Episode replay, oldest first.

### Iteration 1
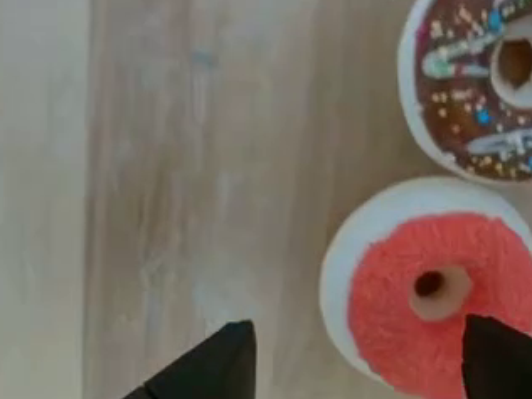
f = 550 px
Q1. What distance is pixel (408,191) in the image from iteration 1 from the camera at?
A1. I'd say 12.0 cm.


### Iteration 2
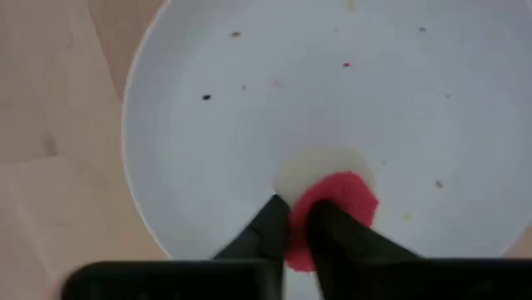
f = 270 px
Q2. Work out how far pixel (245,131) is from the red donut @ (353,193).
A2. About 6.2 cm.

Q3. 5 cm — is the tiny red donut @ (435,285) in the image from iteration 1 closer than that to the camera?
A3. no

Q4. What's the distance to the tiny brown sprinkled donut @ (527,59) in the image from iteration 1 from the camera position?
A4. I'd estimate 11.6 cm.

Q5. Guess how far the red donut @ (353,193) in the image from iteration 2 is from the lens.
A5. About 11.7 cm.

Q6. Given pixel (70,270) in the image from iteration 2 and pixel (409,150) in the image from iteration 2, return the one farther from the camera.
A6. Pixel (70,270) in the image from iteration 2 lies farther out.

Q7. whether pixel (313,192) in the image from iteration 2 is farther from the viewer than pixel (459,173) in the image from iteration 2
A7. no

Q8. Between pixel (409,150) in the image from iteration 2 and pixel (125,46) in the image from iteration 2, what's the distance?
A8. My estimate is 15.4 cm.

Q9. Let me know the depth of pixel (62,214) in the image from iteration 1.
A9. 13.0 cm.

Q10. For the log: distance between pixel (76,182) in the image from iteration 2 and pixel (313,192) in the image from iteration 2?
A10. About 14.9 cm apart.

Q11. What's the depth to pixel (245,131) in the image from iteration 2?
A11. Maybe 14.2 cm.

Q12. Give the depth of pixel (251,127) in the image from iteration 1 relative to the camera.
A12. 12.7 cm or so.

